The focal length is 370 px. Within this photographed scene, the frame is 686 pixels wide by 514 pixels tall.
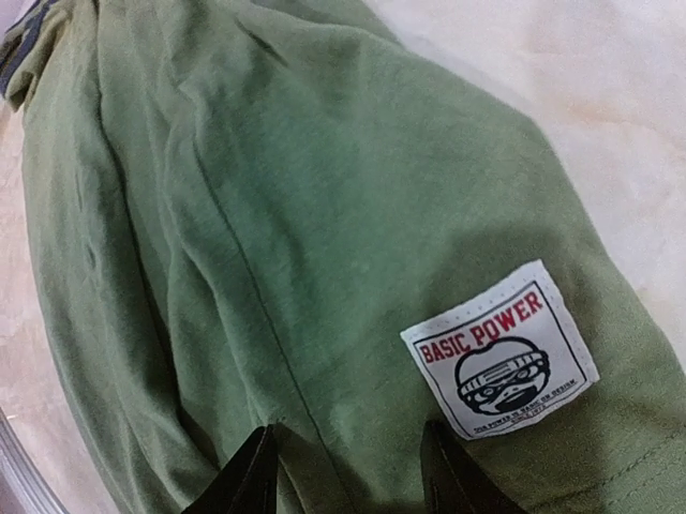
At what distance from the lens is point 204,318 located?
0.383ft

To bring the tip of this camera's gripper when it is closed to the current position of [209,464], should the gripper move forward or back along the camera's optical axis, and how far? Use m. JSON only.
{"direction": "forward", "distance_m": 0.021}

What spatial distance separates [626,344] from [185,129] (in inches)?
6.13

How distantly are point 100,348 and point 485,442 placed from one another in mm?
167

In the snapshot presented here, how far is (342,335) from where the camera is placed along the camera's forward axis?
9.9 centimetres

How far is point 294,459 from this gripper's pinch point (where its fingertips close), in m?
0.019

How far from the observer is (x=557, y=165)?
83 mm

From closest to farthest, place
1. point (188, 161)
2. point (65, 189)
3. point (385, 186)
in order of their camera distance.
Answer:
point (385, 186)
point (188, 161)
point (65, 189)

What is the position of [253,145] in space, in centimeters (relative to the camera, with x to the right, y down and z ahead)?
(-3.0, -3.6, 11.3)

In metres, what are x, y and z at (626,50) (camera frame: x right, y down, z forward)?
(0.086, -0.063, 0.076)

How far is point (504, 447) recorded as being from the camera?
81 millimetres

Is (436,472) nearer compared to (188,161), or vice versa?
(436,472)

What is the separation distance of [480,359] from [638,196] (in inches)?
2.49

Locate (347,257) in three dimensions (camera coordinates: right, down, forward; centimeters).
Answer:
(0.1, 0.0, 10.0)

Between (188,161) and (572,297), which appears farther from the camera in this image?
(188,161)

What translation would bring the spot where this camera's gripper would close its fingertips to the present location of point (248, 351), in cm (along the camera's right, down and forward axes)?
(-3.0, -2.4, 1.1)

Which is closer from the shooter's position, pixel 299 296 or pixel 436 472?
pixel 436 472

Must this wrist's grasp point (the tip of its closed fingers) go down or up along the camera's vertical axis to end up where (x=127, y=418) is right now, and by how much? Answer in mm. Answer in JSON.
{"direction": "down", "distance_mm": 19}

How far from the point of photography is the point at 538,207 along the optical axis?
81mm

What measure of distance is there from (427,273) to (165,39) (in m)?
0.151

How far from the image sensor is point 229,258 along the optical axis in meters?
0.111

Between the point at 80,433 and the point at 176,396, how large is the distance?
0.110 meters

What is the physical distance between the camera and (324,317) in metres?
0.101

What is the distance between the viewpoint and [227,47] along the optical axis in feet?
0.384

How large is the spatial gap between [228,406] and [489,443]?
8.4cm

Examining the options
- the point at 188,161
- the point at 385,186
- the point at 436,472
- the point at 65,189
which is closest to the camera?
the point at 436,472

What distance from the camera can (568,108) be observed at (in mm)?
84
